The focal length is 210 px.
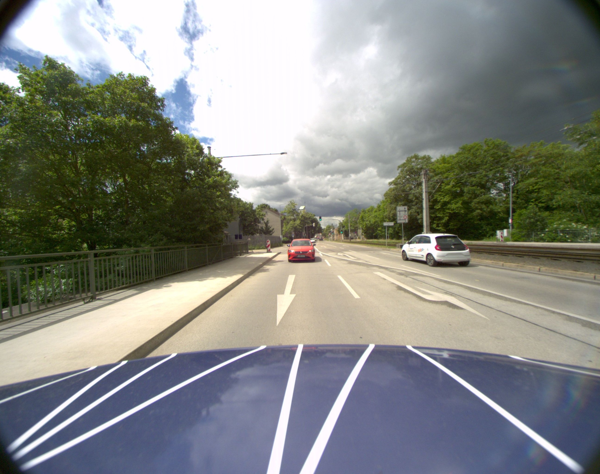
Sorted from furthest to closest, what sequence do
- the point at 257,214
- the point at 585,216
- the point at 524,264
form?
the point at 257,214, the point at 585,216, the point at 524,264

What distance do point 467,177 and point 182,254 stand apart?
4373 centimetres

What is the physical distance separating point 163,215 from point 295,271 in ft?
21.0

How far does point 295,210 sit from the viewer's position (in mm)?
69096

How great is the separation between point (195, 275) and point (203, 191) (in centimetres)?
532

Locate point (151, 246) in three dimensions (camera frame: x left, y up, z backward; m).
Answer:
(5.98, -0.29, -8.43)

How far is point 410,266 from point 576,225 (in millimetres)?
22326

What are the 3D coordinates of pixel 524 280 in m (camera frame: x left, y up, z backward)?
(-7.51, -1.39, -7.08)

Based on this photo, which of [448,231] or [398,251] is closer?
[398,251]

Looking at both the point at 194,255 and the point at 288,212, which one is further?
the point at 288,212

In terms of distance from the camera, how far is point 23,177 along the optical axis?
588cm

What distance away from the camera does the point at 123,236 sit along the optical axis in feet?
27.8

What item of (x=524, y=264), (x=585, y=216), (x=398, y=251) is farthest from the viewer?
(x=585, y=216)

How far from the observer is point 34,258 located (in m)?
7.08

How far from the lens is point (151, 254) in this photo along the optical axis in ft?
26.7

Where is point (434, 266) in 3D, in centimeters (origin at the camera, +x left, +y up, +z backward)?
(-607, -122, -960)

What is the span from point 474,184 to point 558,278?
3836 cm

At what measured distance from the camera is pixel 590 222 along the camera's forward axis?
2148cm

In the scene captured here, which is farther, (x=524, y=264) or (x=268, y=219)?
(x=268, y=219)

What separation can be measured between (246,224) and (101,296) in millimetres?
55836

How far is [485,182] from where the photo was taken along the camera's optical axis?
33.2 metres

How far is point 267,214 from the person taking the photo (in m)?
71.6

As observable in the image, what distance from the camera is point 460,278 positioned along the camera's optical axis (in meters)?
7.70
